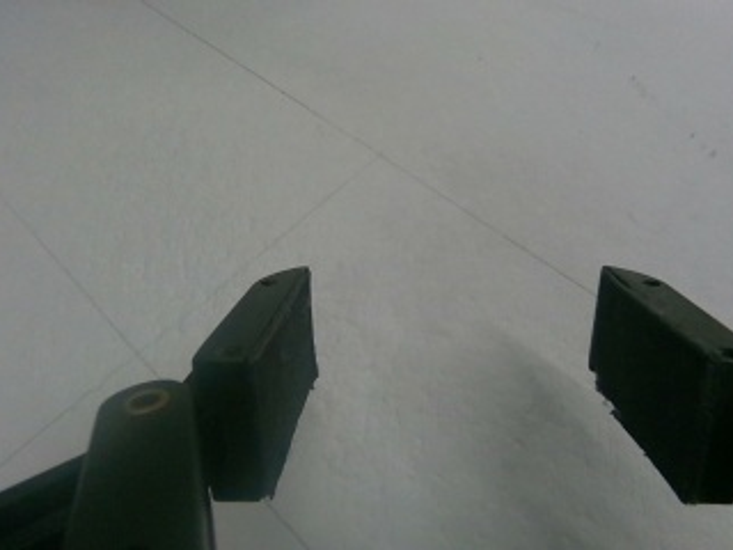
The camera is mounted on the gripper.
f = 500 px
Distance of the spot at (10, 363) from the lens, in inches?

5.5

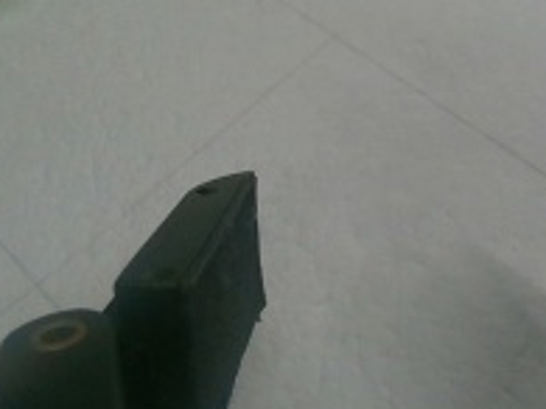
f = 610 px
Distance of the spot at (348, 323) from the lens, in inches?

5.0

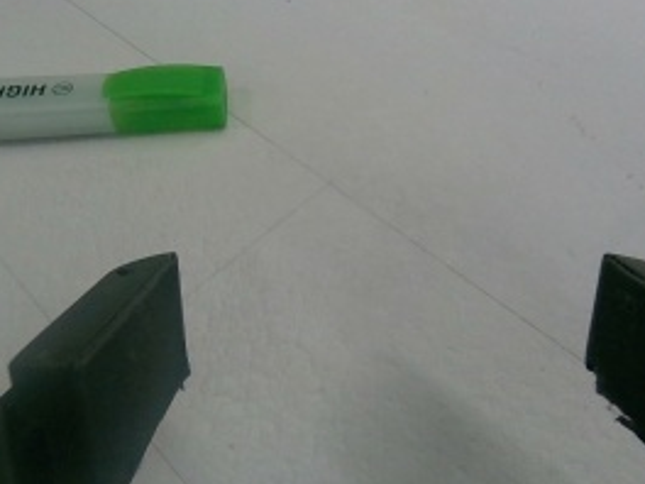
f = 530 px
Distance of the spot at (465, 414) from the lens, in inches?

5.4

